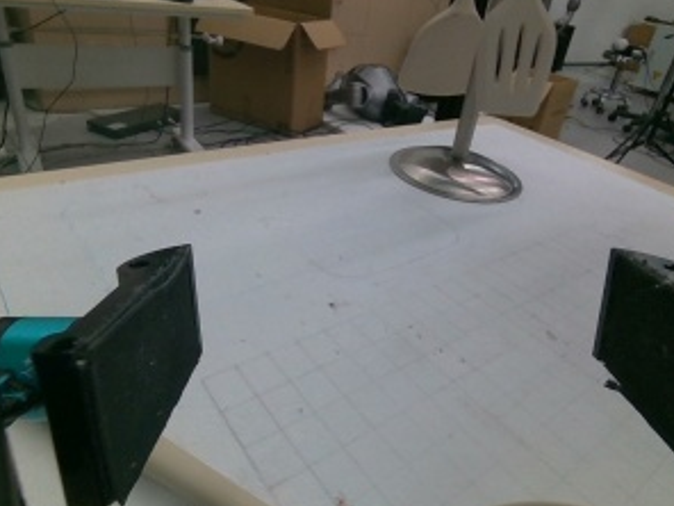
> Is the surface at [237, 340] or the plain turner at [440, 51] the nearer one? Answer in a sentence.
Pretty sure it's the surface at [237, 340].
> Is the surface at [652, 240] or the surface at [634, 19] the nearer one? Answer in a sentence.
Pretty sure it's the surface at [652, 240].
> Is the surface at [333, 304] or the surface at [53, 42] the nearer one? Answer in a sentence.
Pretty sure it's the surface at [333, 304].
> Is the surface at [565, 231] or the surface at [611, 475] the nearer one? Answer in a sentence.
Pretty sure it's the surface at [611, 475].
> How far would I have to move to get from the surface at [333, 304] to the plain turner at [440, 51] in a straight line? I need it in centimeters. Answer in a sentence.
I'd say 26.4 centimetres.
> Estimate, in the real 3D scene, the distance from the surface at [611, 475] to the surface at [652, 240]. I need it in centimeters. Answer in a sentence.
My estimate is 31.2 centimetres.
